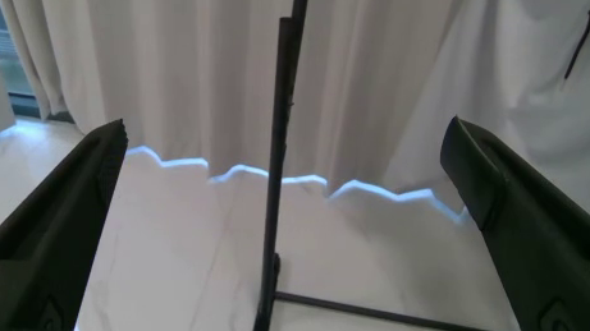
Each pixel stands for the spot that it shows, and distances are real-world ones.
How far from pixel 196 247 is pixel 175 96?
0.516m

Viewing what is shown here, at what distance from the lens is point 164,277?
1.108 meters

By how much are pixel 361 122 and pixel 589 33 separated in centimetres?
82.3

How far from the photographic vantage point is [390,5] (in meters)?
1.171

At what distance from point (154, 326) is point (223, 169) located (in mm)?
631

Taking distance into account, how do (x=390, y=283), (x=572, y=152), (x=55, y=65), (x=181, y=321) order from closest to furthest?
(x=572, y=152)
(x=181, y=321)
(x=390, y=283)
(x=55, y=65)

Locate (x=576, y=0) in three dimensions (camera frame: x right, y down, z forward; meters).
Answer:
(0.373, -0.221, 0.578)

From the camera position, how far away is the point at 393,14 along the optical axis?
1.183 meters

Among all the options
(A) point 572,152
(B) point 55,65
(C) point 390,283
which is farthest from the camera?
(B) point 55,65

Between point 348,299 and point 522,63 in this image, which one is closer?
point 522,63

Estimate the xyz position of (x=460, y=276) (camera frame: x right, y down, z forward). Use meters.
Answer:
(0.465, 0.315, 1.248)

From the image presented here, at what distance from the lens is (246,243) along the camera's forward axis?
4.106 ft

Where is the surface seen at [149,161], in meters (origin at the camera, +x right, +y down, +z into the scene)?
(-0.535, -0.013, 1.484)

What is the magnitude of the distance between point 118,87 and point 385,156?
37.30 inches

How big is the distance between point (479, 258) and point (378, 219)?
0.310 metres

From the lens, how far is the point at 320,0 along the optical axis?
1.185 meters

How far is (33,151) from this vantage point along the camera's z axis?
143.2 centimetres

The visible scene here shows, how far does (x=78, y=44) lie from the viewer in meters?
1.310

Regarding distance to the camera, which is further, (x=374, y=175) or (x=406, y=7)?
(x=374, y=175)

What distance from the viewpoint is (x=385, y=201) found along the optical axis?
1486mm

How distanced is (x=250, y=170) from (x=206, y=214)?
0.269m

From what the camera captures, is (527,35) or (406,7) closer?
(527,35)

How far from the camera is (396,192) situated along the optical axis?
150.0 cm
